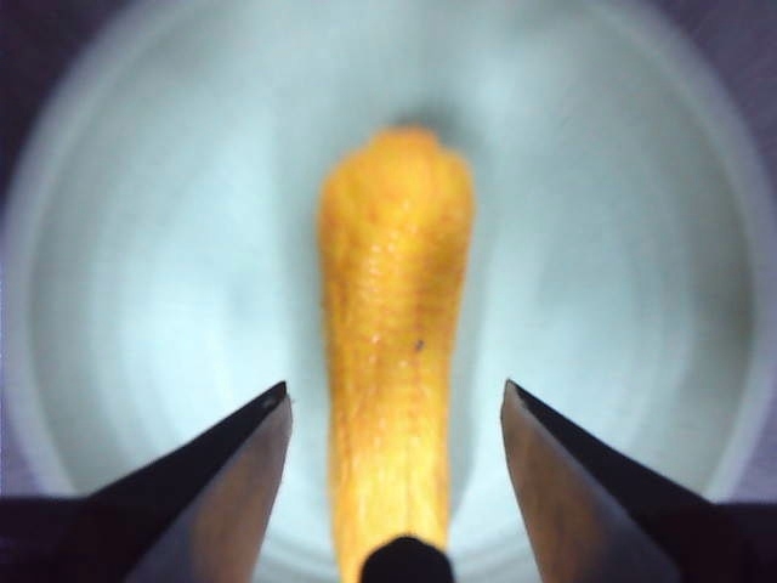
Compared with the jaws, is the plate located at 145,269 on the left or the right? Left.
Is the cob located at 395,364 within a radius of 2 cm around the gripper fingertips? Yes.
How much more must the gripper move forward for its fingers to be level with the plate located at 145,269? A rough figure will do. About 4 cm.
